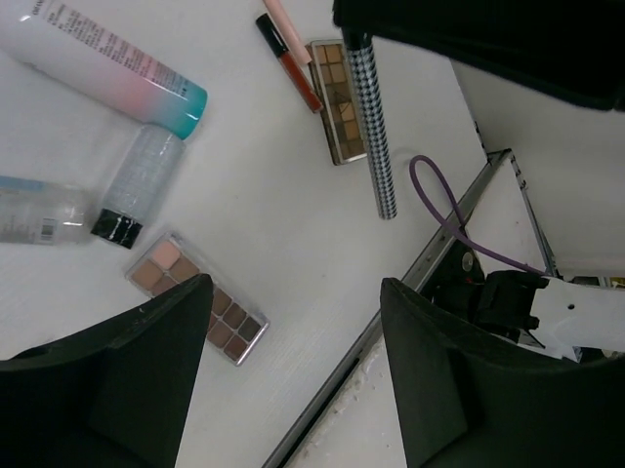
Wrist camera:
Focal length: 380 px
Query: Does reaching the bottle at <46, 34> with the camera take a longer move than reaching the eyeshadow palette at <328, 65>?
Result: No
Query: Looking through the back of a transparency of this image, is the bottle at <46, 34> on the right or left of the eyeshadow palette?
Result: Right
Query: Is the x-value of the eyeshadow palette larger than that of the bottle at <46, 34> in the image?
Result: Yes
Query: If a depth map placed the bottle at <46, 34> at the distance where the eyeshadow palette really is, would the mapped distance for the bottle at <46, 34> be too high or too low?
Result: Too high
